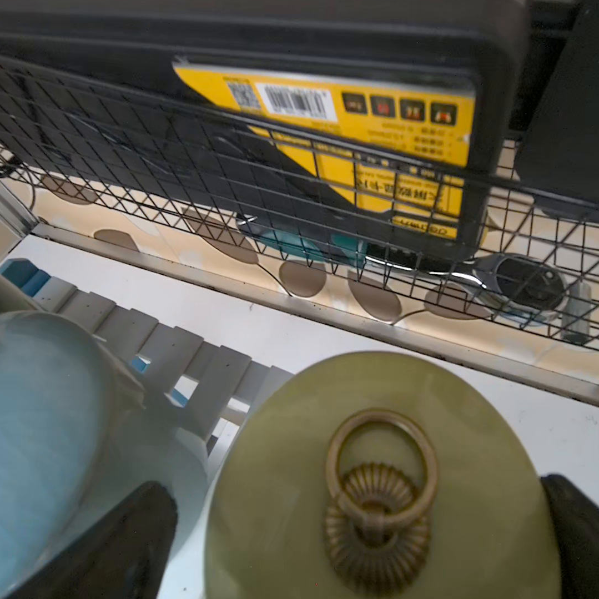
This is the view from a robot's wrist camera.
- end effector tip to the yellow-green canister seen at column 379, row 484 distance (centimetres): 2.9
